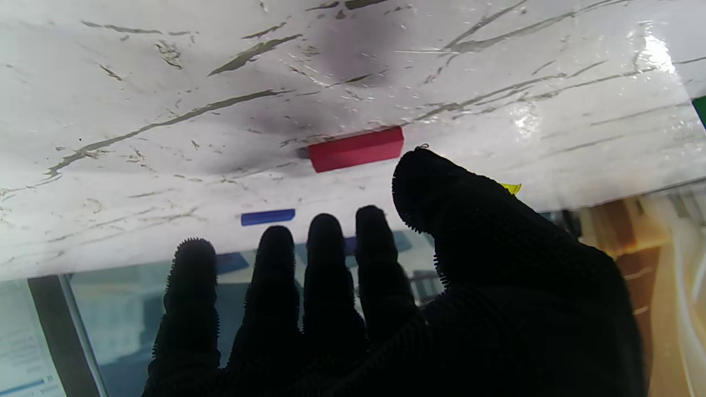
For the surface at [170, 101] versus the surface at [78, 318], closer to the camera is the surface at [170, 101].
From the look of it, the surface at [686, 288] is 53 inches from the camera.
The distance from the camera to the surface at [62, 137] is 4 inches.
The difference in camera distance, the surface at [646, 125] minus the surface at [475, 188], is 5 inches.
The image puts the surface at [670, 359] at a depth of 47 inches.
